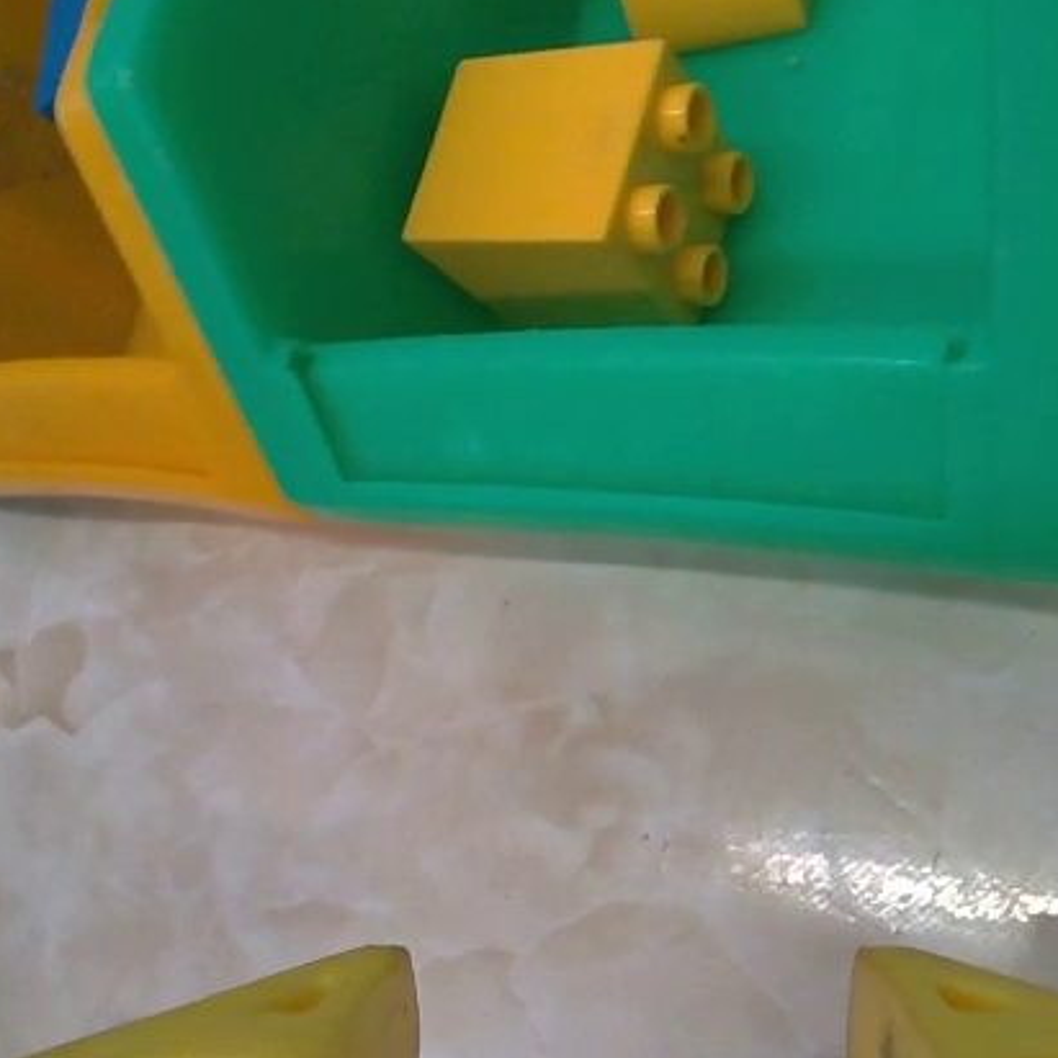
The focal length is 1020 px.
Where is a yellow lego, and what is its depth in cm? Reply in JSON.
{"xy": [585, 186], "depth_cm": 14.3}
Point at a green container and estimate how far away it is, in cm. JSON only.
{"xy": [894, 387], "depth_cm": 10.5}
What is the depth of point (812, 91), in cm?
16.7
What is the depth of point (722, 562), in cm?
16.0
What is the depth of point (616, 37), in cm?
19.1
